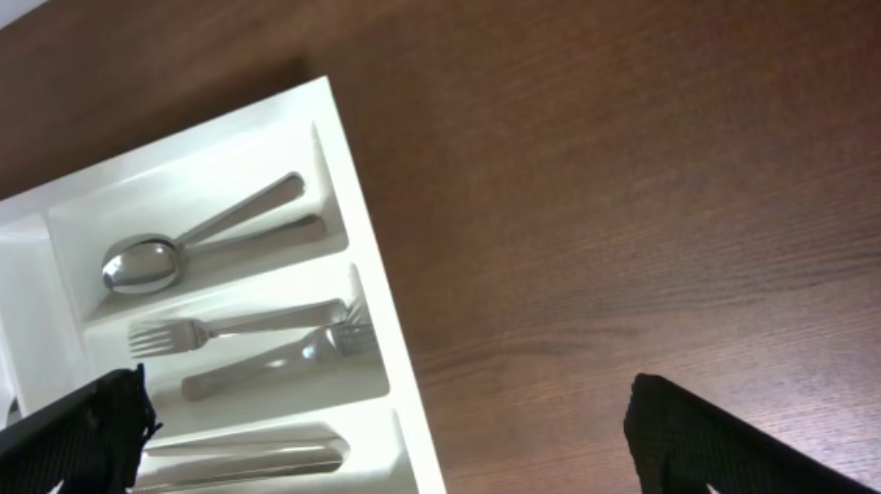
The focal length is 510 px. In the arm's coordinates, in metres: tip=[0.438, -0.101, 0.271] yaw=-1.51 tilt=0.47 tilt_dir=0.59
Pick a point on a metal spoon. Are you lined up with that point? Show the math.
Metal spoon: at (147, 257)
Spot straight below the gripper: (482, 250)
Gap right in the image ≈ -0.270 m
Gap up in the image ≈ -0.013 m
Image right, in the arm's axes = (cos(yaw), sin(yaw)) = (cos(-1.51), sin(-1.51)) = (0.061, -0.998)
Image up, in the arm's axes = (-sin(yaw), cos(yaw)) = (0.998, 0.061)
Move = gap right × image right + gap up × image up = -0.270 × (0.061, -0.998) + (-0.013) × (0.998, 0.061) = (-0.029, 0.269) m
Goal = tip + move = (0.438, -0.101) + (-0.029, 0.269) = (0.409, 0.168) m
Length of the move = √((-0.029)² + 0.269²) = 0.271 m
Lined up (within 0.02 m)? 0.271 ≥ 0.02, so no
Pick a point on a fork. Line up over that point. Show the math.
Fork: at (164, 337)
Spot straight below the gripper: (482, 250)
Gap right in the image ≈ -0.263 m
Gap up in the image ≈ -0.081 m
Image right, in the arm's axes = (cos(yaw), sin(yaw)) = (cos(-1.51), sin(-1.51)) = (0.061, -0.998)
Image up, in the arm's axes = (-sin(yaw), cos(yaw)) = (0.998, 0.061)
Move = gap right × image right + gap up × image up = -0.263 × (0.061, -0.998) + (-0.081) × (0.998, 0.061) = (-0.097, 0.258) m
Goal = tip + move = (0.438, -0.101) + (-0.097, 0.258) = (0.341, 0.157) m
Length of the move = √((-0.097)² + 0.258²) = 0.276 m
Lined up before moving (within 0.02 m)? 0.276 ≥ 0.02, so no
